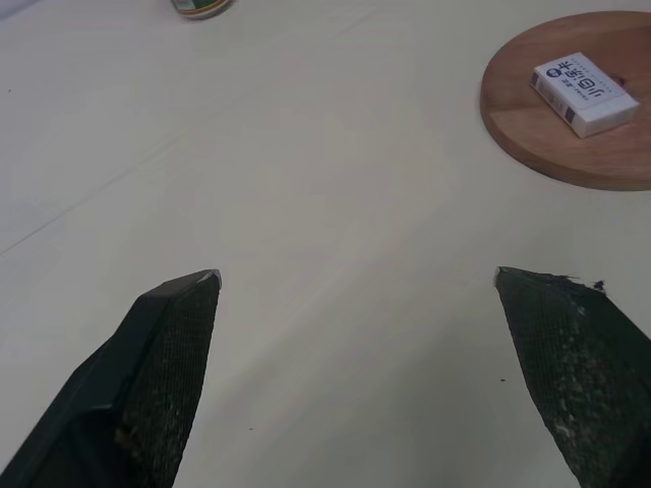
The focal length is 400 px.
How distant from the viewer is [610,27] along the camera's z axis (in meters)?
0.253

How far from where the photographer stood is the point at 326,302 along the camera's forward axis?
209 millimetres

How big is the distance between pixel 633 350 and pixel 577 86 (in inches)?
8.13

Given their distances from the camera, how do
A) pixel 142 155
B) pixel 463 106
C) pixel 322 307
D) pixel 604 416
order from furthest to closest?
pixel 142 155 → pixel 463 106 → pixel 322 307 → pixel 604 416

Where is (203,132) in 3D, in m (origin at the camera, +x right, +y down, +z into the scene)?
(-0.095, -0.089, 0.312)

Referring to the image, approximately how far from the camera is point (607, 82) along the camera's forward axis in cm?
21.4

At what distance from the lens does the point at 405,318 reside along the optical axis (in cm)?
19.0

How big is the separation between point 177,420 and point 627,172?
0.753ft

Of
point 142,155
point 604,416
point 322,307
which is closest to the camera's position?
point 604,416

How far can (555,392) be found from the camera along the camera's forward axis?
0.249 feet

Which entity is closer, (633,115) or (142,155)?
(633,115)

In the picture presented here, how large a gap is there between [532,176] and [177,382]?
221 millimetres

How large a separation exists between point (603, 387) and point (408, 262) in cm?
14.8

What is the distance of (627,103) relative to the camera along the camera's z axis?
0.205 meters

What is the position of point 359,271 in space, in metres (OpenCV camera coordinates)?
(0.018, 0.014, 0.215)

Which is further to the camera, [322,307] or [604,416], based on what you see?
[322,307]

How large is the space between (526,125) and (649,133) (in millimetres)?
60

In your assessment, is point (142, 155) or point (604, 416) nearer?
point (604, 416)

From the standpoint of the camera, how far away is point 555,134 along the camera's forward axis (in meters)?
0.220

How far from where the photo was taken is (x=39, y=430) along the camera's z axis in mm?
56

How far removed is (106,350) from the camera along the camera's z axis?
0.064 metres

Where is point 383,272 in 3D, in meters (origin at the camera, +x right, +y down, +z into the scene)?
(0.031, 0.014, 0.211)

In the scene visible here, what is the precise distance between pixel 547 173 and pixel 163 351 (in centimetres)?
21.8
